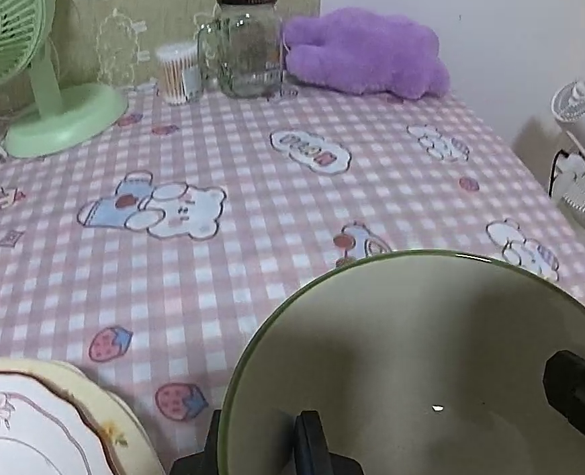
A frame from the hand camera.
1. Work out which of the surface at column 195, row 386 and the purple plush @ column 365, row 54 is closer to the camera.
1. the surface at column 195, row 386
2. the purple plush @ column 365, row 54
1. the surface at column 195, row 386
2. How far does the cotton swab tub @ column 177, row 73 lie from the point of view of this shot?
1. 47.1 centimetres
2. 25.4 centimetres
1. 47.1 centimetres
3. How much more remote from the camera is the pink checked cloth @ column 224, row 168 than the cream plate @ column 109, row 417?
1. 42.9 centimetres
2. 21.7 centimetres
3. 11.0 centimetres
2. 21.7 centimetres
